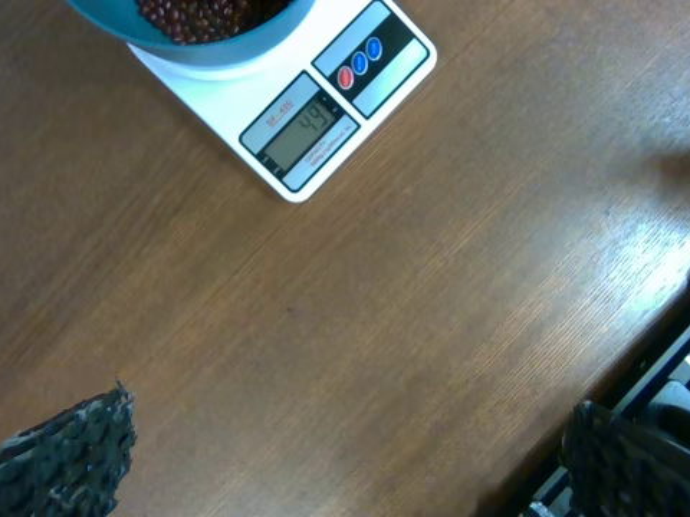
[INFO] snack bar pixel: Not in view
[INFO] the white scale located at (328,115) camera distance: 32.8 cm
